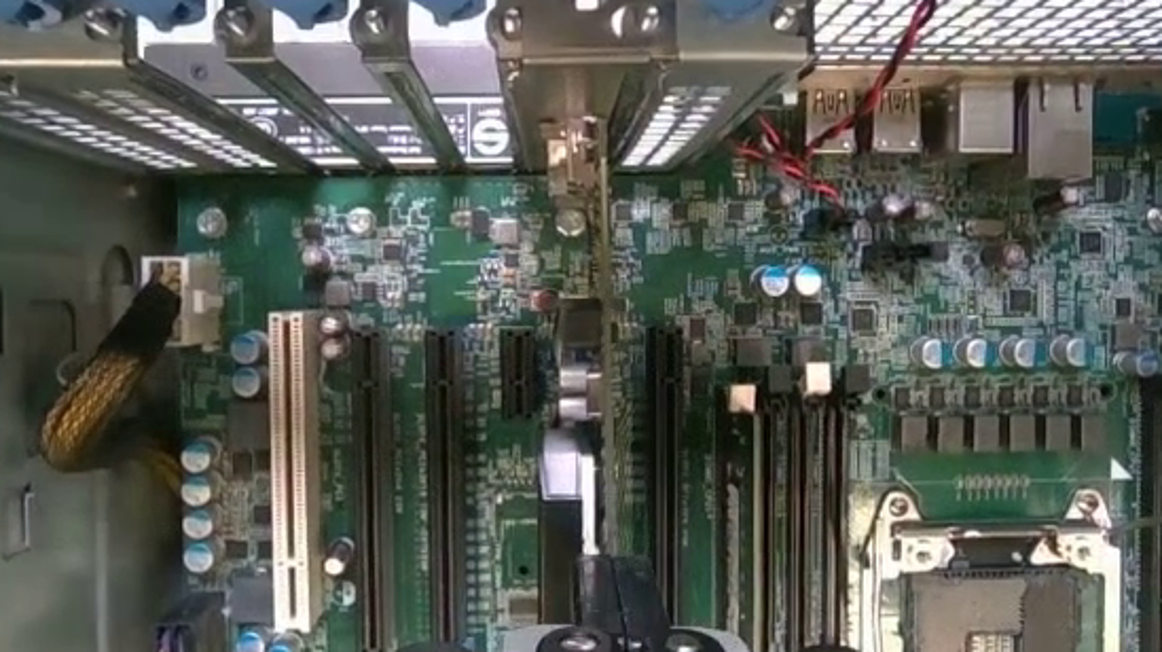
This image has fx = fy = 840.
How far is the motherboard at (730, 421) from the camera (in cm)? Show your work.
Real size: about 27.5 cm
Opposite edges: (183, 421), (1141, 421)
Apparent size = 1141 - 183 = 958 px
Distance from the camera = focal length * real size / apparent size = 840 * 27.5 / 958 = 24.1 cm
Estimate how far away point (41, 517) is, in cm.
18.1
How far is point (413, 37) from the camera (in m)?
0.125
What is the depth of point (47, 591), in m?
0.184
